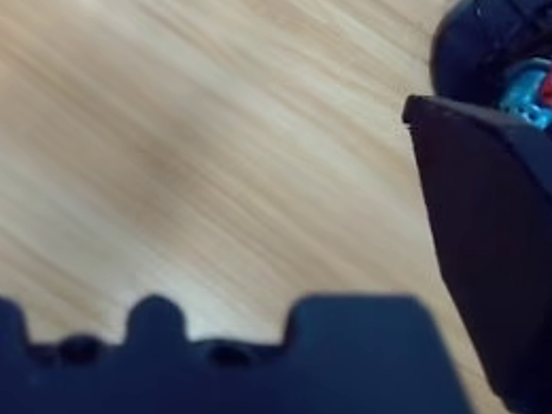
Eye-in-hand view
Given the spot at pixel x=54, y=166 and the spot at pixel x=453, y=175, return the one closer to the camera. the spot at pixel x=453, y=175
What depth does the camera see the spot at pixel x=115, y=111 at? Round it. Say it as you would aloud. thirty-one centimetres
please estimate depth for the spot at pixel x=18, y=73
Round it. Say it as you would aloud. thirty centimetres
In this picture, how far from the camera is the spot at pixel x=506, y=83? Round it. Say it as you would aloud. thirty-five centimetres
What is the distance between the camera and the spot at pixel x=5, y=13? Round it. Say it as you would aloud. thirty centimetres
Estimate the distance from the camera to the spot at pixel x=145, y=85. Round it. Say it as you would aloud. thirty-two centimetres
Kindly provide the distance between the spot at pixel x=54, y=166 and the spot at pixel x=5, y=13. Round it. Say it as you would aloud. nine centimetres
